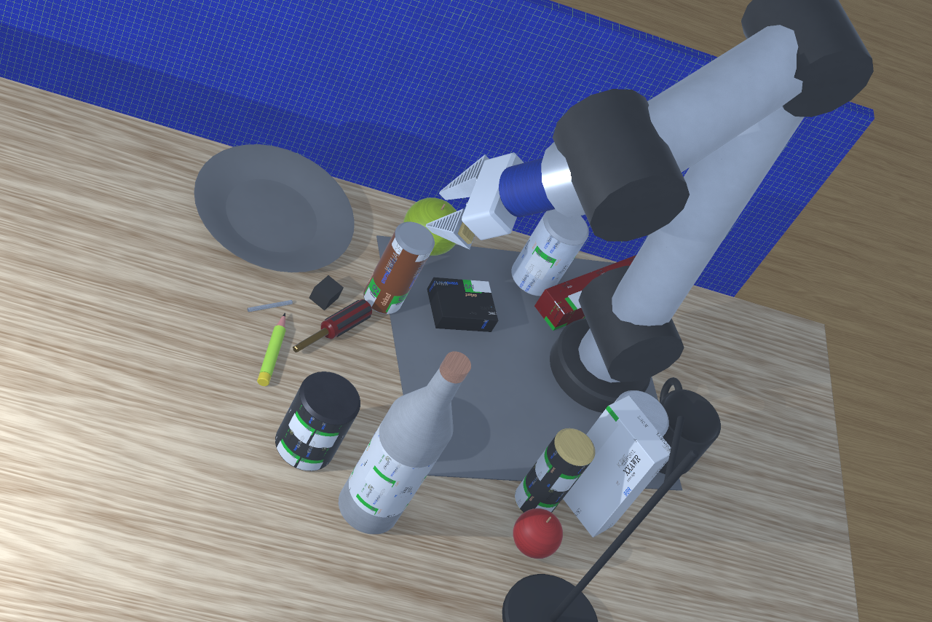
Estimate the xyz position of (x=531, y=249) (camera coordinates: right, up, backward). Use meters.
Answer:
(0.089, 0.083, -2.305)

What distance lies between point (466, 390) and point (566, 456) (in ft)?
0.743

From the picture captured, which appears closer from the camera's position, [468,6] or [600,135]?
[600,135]

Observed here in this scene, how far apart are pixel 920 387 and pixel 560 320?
1.536m

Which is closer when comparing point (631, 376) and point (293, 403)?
point (293, 403)

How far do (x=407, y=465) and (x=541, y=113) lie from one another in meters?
0.874

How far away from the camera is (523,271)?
233.1 cm

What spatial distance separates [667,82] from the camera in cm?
256.0

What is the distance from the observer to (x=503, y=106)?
261.3cm

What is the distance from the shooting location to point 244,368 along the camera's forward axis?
2.099m

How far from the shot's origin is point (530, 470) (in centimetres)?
209.8

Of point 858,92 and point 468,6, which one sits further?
point 468,6

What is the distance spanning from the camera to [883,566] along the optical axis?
3.246 m

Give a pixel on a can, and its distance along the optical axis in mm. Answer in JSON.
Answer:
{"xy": [549, 252], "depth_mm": 2284}

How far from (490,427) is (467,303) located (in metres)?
0.179

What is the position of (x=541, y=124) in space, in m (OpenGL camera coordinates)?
(0.116, 0.288, -2.637)

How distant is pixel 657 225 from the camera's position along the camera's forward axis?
1722mm

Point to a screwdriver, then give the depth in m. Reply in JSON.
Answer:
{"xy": [339, 323], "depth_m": 2.166}

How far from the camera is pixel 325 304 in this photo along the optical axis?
2.195 meters
